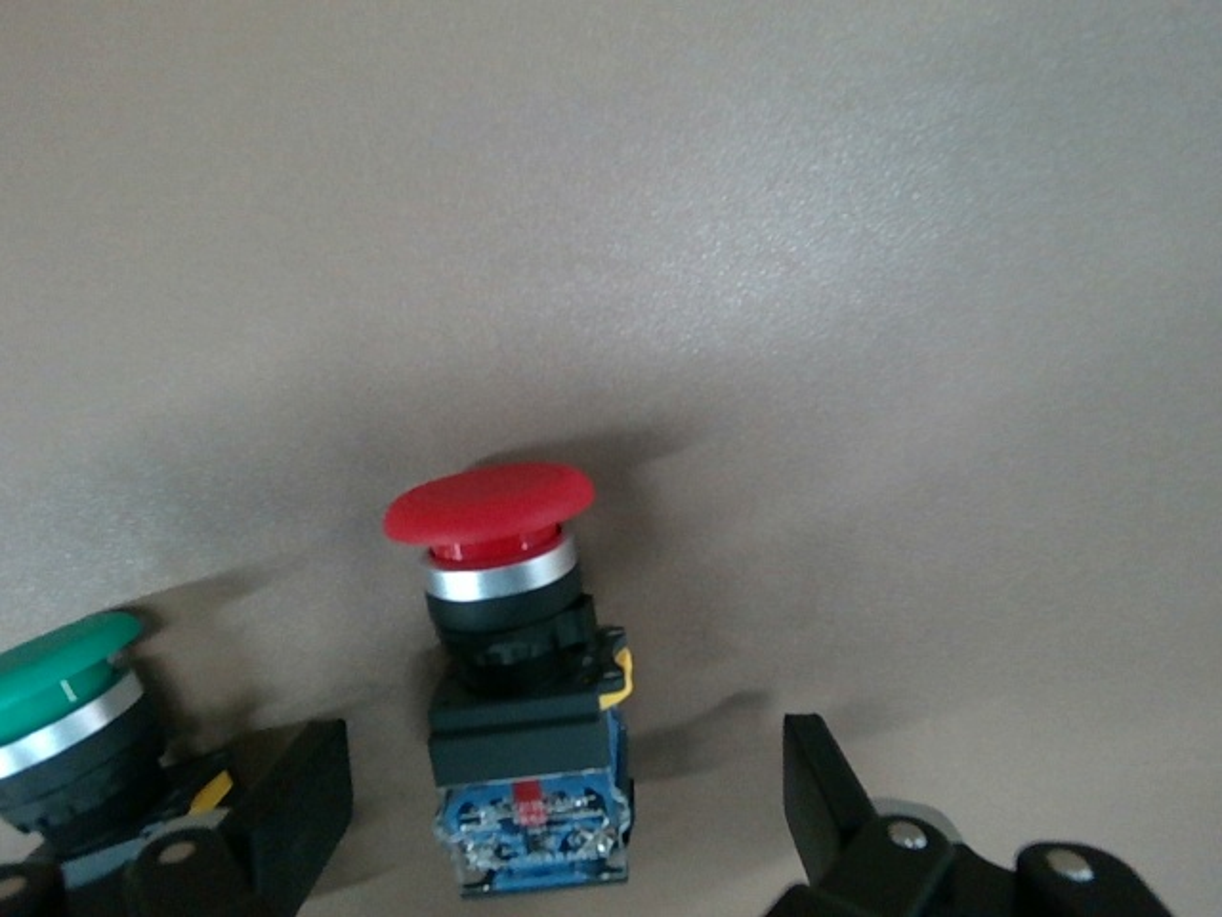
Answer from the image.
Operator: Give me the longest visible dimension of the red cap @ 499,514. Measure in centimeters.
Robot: approx. 4.0 centimeters
